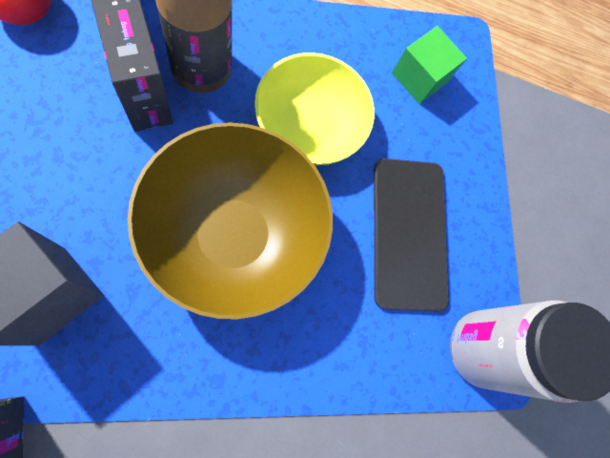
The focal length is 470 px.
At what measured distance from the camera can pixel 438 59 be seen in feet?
1.549

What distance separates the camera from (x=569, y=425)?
45.3 centimetres

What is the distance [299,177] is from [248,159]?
2.04 inches

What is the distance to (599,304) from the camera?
48.8cm

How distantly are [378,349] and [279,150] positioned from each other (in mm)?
205

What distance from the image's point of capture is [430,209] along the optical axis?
18.64 inches

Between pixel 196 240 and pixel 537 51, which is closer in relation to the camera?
pixel 196 240

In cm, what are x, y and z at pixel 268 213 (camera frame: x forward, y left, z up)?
(45.0, 3.5, 1.5)

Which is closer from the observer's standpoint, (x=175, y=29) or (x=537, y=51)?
(x=175, y=29)

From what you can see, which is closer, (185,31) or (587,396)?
(587,396)

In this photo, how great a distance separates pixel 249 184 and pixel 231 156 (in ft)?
0.106

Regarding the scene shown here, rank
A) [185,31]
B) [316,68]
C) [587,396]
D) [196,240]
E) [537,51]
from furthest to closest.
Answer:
[537,51], [316,68], [196,240], [185,31], [587,396]

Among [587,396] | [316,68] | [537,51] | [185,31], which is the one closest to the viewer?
[587,396]

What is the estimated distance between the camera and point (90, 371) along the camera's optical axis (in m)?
0.400

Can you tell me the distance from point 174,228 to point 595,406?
0.438 metres

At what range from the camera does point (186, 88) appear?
1.547ft

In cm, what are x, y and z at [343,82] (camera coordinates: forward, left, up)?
(47.9, -3.9, 14.8)

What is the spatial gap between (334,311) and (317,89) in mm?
226

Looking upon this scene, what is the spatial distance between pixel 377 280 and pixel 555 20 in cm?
149.5

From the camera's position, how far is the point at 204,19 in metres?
0.370

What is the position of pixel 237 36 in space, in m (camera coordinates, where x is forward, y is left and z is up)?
(0.496, 0.070, 0.201)

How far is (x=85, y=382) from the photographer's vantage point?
1.304 feet

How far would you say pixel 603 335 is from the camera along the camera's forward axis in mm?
333
